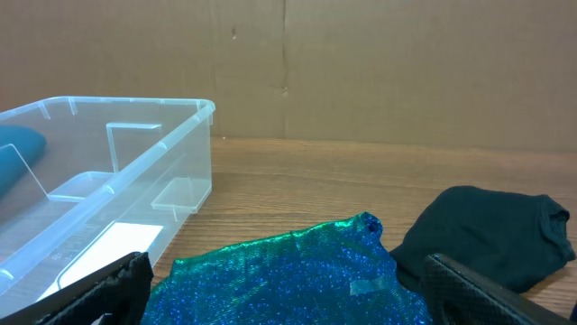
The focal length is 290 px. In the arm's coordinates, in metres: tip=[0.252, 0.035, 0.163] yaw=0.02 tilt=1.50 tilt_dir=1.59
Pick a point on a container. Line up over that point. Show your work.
Container: pixel (99, 202)
Spot straight below the gripper: below the image
Offset right in the image ≈ -0.138 m
Offset up in the image ≈ 0.104 m
Image right, in the arm's axes = (cos(yaw), sin(yaw)) = (cos(0.02), sin(0.02)) = (1.000, 0.020)
Image up, in the arm's axes = (-sin(yaw), cos(yaw)) = (-0.020, 1.000)
Move = offset right × image right + offset up × image up = -0.138 × (1.000, 0.020) + 0.104 × (-0.020, 1.000) = (-0.140, 0.101) m
Target = tip + move = (0.252, 0.035) + (-0.140, 0.101) = (0.112, 0.136) m
Length of the move = √((-0.140)² + 0.101²) = 0.173 m
Lined up to begin with (within 0.02 m)? 0.173 ≥ 0.02, so no
